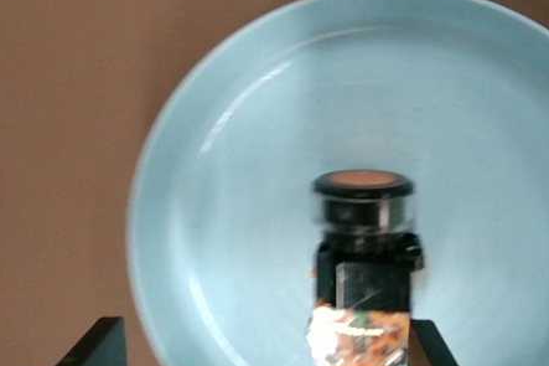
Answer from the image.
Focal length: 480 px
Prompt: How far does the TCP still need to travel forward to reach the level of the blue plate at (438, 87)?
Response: Around 1.2cm to go.

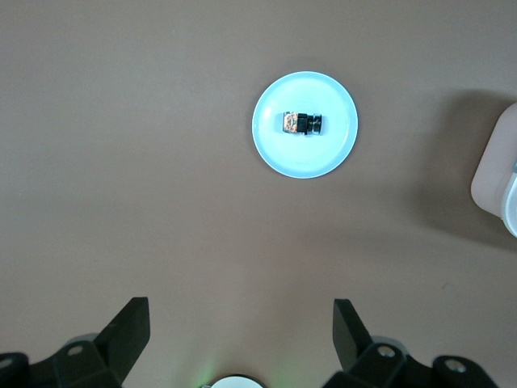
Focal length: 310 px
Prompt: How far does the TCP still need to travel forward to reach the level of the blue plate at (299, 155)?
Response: Around 42.1cm to go.

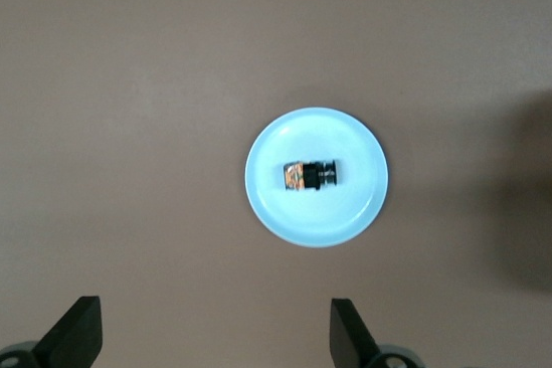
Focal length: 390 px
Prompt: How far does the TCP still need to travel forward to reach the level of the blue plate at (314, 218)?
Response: Around 36.8cm to go.

